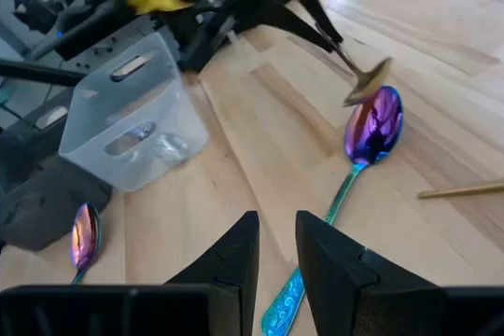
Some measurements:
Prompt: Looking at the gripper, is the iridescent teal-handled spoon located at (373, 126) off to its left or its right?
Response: Measured against the claw, the iridescent teal-handled spoon located at (373, 126) lies right.

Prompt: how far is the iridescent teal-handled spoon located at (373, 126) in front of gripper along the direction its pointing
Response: Along the gripper's pointing direction, the iridescent teal-handled spoon located at (373, 126) lies ahead of the fingertips by 13.2 centimetres.

